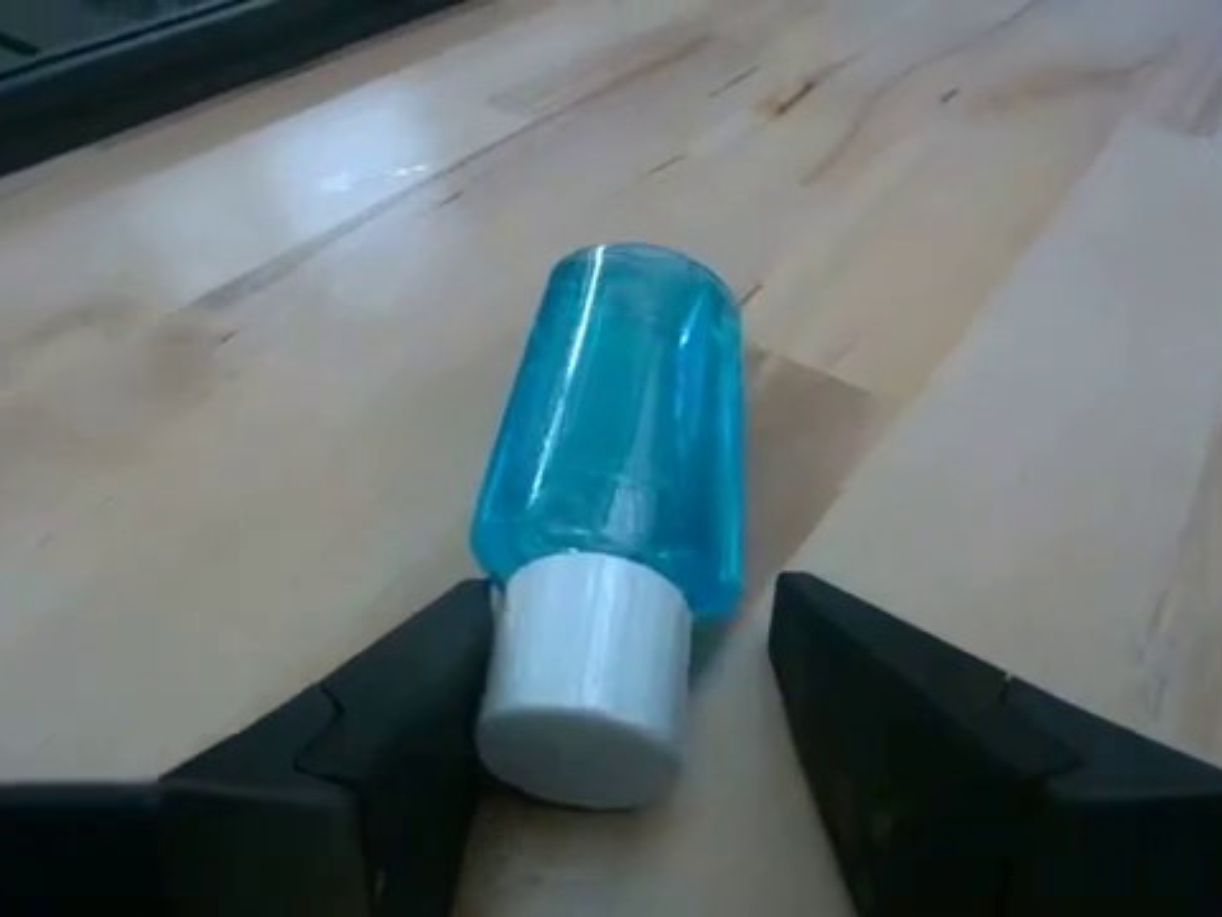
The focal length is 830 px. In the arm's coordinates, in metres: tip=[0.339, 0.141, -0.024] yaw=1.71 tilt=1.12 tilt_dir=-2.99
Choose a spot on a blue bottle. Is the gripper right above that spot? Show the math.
Blue bottle: pixel (614, 421)
Where the gripper would land: (646, 610)
Offset right in the picture ≈ -0.003 m
Offset up in the picture ≈ 0.012 m
Picture right, in the arm's axes = (cos(yaw), sin(yaw)) = (cos(1.71), sin(1.71)) = (-0.139, 0.990)
Picture up, in the arm's axes = (-sin(yaw), cos(yaw)) = (-0.990, -0.139)
Move = offset right × picture right + offset up × picture up = -0.003 × (-0.139, 0.990) + 0.012 × (-0.990, -0.139) = (-0.011, -0.005) m
Goal = tip + move = (0.339, 0.141) + (-0.011, -0.005) = (0.328, 0.136) m
Length of the move = √((-0.011)² + (-0.005)²) = 0.012 m
Lined up (within 0.02 m)? 0.012 < 0.02, so yes
